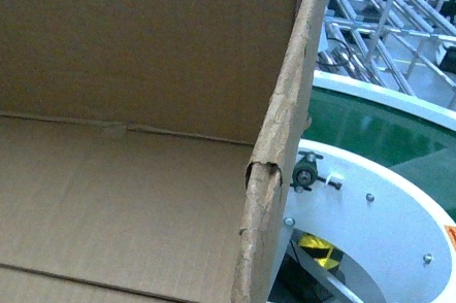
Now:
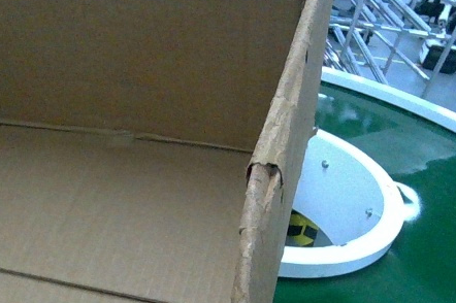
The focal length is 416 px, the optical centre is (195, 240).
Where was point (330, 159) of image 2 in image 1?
[376, 191]
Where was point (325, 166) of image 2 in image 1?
[370, 199]
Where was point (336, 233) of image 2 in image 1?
[382, 274]
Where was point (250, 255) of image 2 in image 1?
moved
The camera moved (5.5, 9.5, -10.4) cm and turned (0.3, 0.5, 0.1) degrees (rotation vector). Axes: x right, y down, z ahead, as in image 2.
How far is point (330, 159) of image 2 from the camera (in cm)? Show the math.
In image 1: (376, 191)
Lens distortion: small
With the camera's turn undone = (376, 191) rotated by (-0.3, -0.5, -0.1) degrees = (372, 193)
Shift in x = 372 - 330 = 42 px
Pixels from centre = 372 - 195 = 177 px
Depth = (focal length × move right - pixels from centre × move ahead) / shift = (416 × 5.5 - 177 × (-10.4)) / 42 = (2288 - (-1840.8)) / 42 = 4128.8 / 42 = 98.3 cm
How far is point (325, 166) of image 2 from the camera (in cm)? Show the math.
In image 1: (370, 199)
Lens distortion: small
With the camera's turn undone = (370, 199) rotated by (-0.3, -0.5, -0.1) degrees = (366, 201)
Shift in x = 366 - 325 = 41 px
Pixels from centre = 366 - 195 = 171 px
Depth = (focal length × move right - pixels from centre × move ahead) / shift = (416 × 5.5 - 171 × (-10.4)) / 41 = (2288 - (-1778.4)) / 41 = 4066.4 / 41 = 99.2 cm
